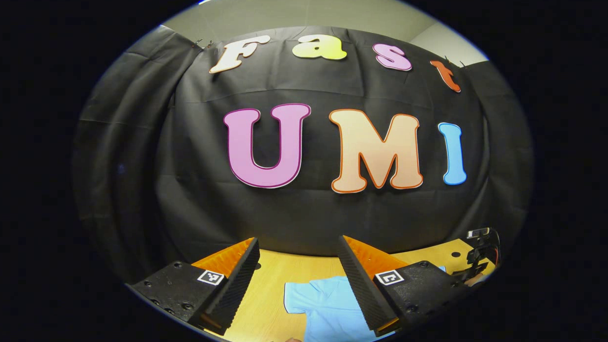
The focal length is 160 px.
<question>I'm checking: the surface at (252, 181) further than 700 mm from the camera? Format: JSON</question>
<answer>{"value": false}</answer>
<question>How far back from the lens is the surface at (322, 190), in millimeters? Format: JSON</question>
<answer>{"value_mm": 470}</answer>
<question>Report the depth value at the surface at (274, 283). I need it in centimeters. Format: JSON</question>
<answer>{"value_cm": 35.1}</answer>
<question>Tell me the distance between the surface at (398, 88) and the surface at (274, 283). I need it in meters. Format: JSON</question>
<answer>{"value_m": 0.900}</answer>
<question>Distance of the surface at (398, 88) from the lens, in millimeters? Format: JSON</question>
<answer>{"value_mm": 456}</answer>
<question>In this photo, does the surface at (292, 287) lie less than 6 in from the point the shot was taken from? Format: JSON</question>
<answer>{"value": false}</answer>
